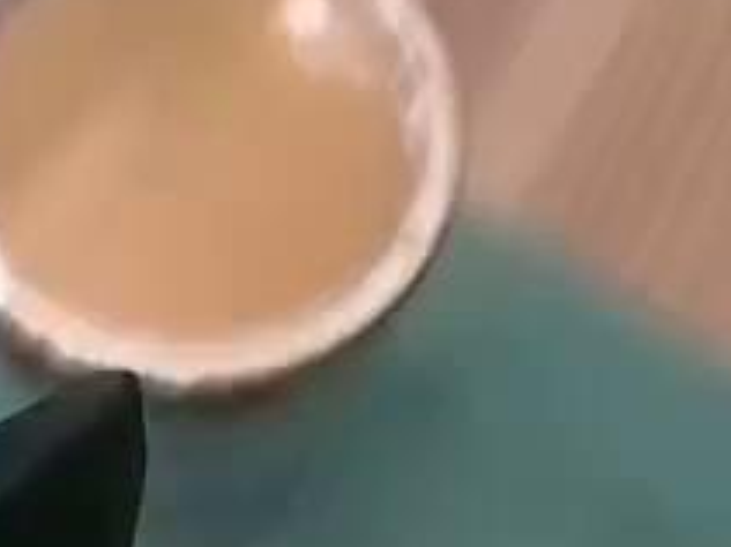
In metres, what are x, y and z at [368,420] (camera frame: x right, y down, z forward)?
(0.001, 0.030, 0.233)

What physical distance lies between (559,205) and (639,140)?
0.026 metres

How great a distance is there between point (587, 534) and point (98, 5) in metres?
0.157

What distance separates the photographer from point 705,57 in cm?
26.6

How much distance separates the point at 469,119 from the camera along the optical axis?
0.829ft

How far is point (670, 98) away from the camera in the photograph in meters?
0.261

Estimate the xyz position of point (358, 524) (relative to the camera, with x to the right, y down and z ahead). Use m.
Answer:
(-0.001, 0.050, 0.228)

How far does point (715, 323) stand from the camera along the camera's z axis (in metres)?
0.250

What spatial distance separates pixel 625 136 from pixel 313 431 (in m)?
0.098

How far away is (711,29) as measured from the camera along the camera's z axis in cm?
26.8

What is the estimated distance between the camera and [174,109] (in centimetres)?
12.7

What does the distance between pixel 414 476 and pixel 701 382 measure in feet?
0.221

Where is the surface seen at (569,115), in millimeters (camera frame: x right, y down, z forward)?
(47, -36, 257)

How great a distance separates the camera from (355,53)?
131mm

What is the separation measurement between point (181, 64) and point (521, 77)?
14.2 centimetres

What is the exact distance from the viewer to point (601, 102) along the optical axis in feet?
0.848

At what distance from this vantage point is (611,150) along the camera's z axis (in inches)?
10.08
